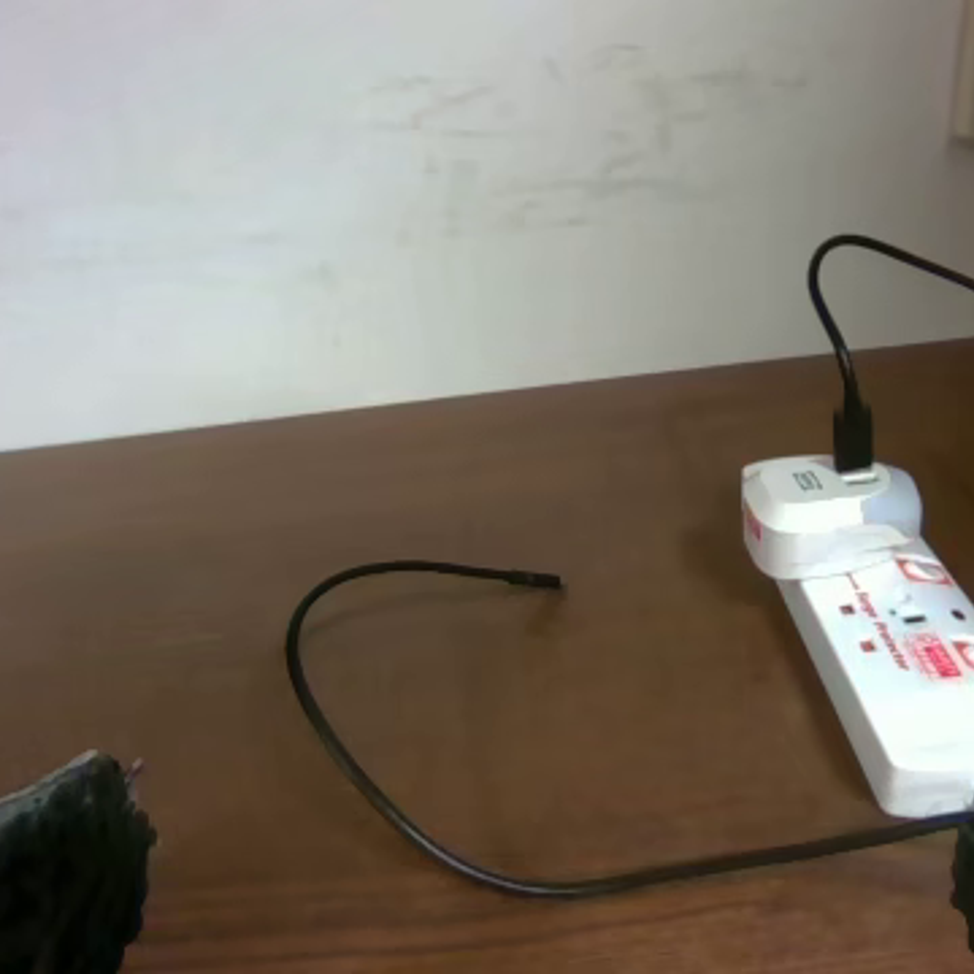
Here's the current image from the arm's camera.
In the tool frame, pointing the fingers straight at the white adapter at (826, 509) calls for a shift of 4.2in to the right and 3.4in down.
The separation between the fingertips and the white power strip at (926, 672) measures 10.0in.
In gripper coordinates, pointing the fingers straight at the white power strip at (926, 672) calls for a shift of 5.1in to the right and 4.7in down.
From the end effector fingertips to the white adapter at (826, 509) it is 11.2in.
